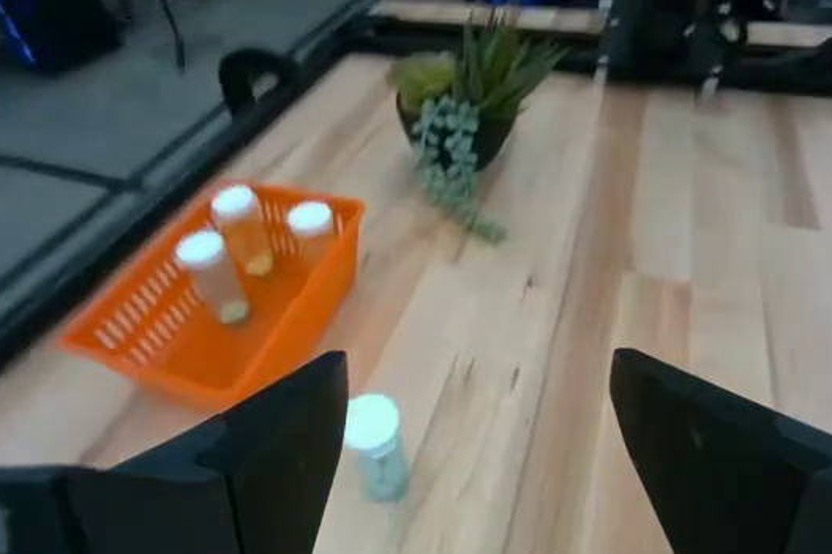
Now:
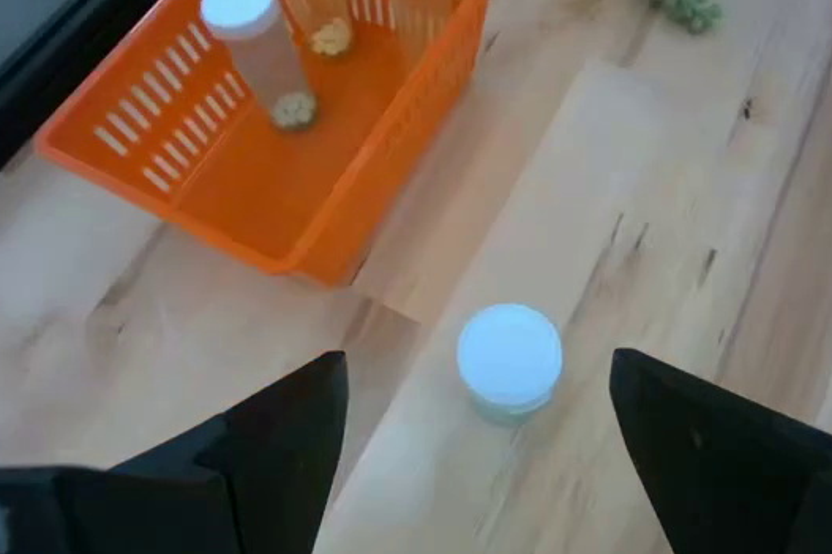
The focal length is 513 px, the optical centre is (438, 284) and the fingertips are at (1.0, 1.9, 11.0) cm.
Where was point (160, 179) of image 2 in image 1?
[138, 358]
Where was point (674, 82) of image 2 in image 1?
[484, 271]
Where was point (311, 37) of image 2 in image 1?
[246, 265]
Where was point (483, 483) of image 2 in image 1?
[376, 546]
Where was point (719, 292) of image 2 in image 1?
[523, 393]
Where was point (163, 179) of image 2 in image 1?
[140, 359]
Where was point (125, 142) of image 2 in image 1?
[114, 340]
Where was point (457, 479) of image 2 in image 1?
[355, 544]
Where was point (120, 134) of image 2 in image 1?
[112, 335]
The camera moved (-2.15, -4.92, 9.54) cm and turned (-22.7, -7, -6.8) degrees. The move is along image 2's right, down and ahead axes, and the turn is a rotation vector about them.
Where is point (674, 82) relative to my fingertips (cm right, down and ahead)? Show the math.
Same point in image 1: (484, 271)
Lens distortion: small
With the camera's turn undone = (484, 271) rotated by (22.7, 7, 6.8) degrees = (571, 62)
Shift in x = 571 - 674 = -103 px
Pixels from centre = 571 - 438 = 133 px
Depth = (focal length * move right - pixels from centre * move ahead) / shift = (513 * (-2.15) - 133 * 9.54) / (-103) = (-1102.95 - 1268.82) / (-103) = -2371.77 / (-103) = 23.0 cm
Right of the camera = (x - centre x) * depth / focal length = (674 - 438) * 23.0 / 513 = 10.6 cm
Down from the camera = (y - centre y) * depth / focal length = (82 - 284) * 23.0 / 513 = -9.1 cm
From the fingertips = (right, down, depth) - fingertips = (10.6, -9.1, 23.0) - (1.0, 1.9, 11.0) = (9.6, -11.0, 12.0) cm
Would closing now pinch that exact spot? no
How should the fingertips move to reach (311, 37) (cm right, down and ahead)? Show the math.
Same point in image 1: (246, 265)
Lens distortion: small
With the camera's turn undone = (246, 265) rotated by (22.7, 7, 6.8) degrees = (315, 31)
Shift in y = 31 - 37 = -6 px, too small to triangulate
Estimated depth ~ 23.8 cm
Right of the camera = (x - centre x) * depth / focal length = (311 - 438) * 23.8 / 513 = -5.9 cm
Down from the camera = (y - centre y) * depth / focal length = (37 - 284) * 23.8 / 513 = -11.5 cm
From the fingertips = (right, down, depth) - fingertips = (-5.9, -11.5, 23.8) - (1.0, 1.9, 11.0) = (-6.9, -13.4, 12.8) cm
Would closing now pinch that exact spot? no
